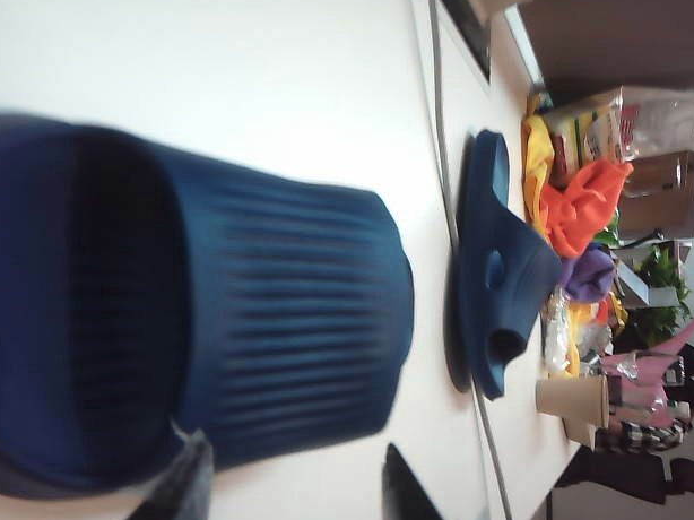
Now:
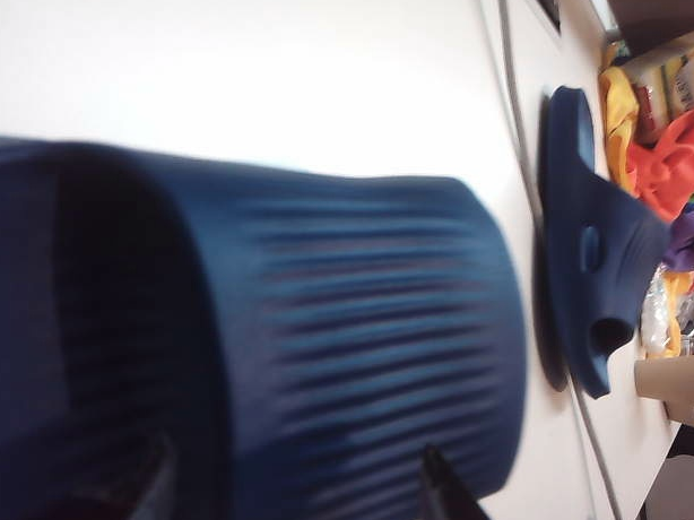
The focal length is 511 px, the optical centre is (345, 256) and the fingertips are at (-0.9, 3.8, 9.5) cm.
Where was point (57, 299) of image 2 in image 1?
[69, 242]
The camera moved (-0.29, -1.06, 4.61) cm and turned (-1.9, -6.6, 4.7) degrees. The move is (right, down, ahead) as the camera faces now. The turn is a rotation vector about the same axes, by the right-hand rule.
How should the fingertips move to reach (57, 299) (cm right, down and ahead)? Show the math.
Match in image 1: (69, 242)
Lens distortion: small
With the camera's turn undone = (69, 242) rotated by (1.9, 6.6, -4.7) degrees = (140, 245)
Disparity in x = 140 - 57 = 83 px
Pixels from centre = 140 - 345 = -205 px
Depth = (focal length × move right - pixels from centre × move ahead) / disparity = (511 × (-0.29) - (-205) × 4.61) / 83 = (-148.19 - (-945.05)) / 83 = 796.86 / 83 = 9.6 cm
Right of the camera = (x - centre x) × depth / focal length = (57 - 345) × 9.6 / 511 = -5.4 cm
Down from the camera = (y - centre y) × depth / focal length = (299 - 256) × 9.6 / 511 = 0.8 cm
From the fingertips = (right, down, depth) - fingertips = (-5.4, 0.8, 9.6) - (-0.9, 3.8, 9.5) = (-4.5, -3.0, 0.1) cm
Would the fingertips close on that exact spot? no
